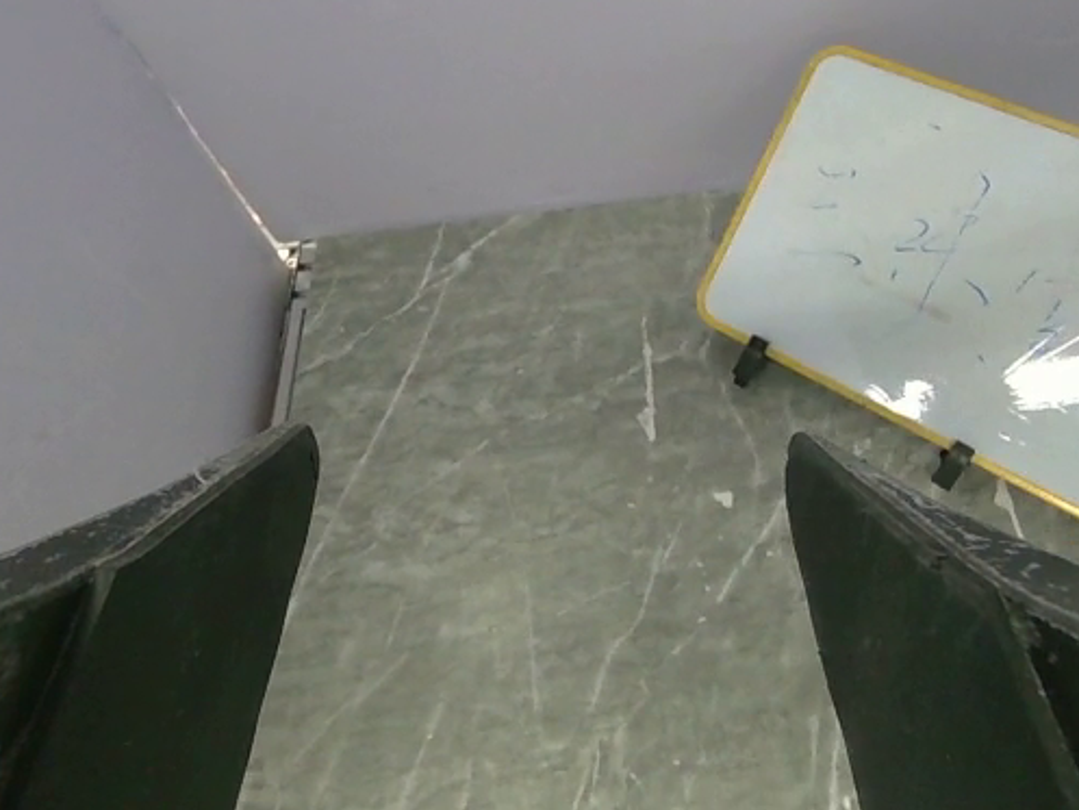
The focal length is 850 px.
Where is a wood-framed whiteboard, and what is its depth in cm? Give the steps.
Pixel: (1019, 283)
Edges: (912, 429), (1064, 124)
Size in the image = √((1064 - 912)² + (429 - 124)²) = 341 px
True size ≈ 21.0 cm
Distance = focal length × true size / size in the image = 850 × 21.0 / 341 = 52.3 cm
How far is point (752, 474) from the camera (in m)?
0.579
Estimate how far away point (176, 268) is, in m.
0.591
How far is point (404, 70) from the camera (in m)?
0.601
